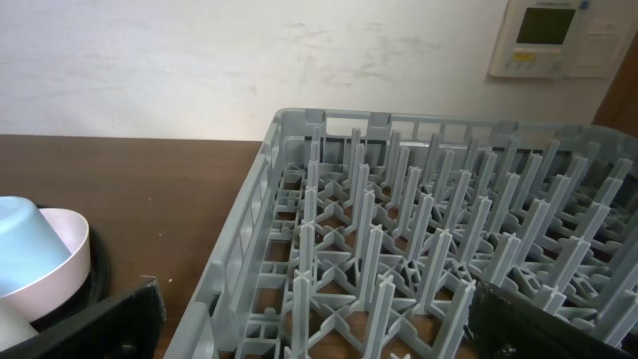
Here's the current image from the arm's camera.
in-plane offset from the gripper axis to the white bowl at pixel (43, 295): 22.4 centimetres to the left; 12.5 centimetres down.
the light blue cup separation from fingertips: 28.5 centimetres.
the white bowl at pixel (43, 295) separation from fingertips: 28.6 centimetres.
